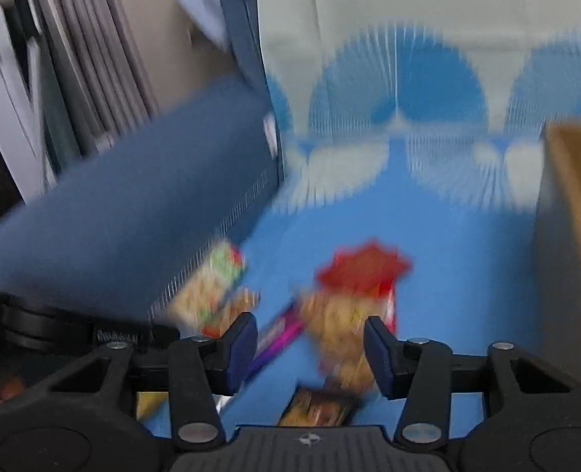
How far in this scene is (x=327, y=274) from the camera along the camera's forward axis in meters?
0.36

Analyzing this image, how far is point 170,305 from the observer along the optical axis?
0.36 metres

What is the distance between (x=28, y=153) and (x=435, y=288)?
101.3cm

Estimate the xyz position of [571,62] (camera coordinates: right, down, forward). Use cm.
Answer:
(39.5, -24.8, 38.9)

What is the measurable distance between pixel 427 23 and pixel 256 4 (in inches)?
10.79

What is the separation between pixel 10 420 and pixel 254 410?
0.835 feet

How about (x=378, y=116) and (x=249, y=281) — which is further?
(x=378, y=116)

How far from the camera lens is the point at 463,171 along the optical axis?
48.2 cm

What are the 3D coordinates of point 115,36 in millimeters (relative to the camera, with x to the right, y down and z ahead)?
(-466, -517, 824)

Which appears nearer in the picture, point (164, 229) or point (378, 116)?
point (164, 229)

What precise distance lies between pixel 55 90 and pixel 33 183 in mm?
310

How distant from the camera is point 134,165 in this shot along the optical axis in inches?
15.28

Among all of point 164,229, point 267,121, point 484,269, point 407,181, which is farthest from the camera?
point 267,121

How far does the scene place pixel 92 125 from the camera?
0.74 m

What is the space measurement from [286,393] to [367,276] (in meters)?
0.13

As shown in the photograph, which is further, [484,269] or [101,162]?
[101,162]

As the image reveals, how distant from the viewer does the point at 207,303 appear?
1.265 ft

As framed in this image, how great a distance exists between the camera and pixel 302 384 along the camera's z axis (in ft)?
0.90

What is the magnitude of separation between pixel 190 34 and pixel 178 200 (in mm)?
439

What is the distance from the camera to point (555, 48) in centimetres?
39.2

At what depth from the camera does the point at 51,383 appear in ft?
0.22

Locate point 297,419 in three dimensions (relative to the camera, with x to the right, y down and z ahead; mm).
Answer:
(4, 128, 246)

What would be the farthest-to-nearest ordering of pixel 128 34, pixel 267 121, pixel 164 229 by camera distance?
pixel 128 34, pixel 267 121, pixel 164 229
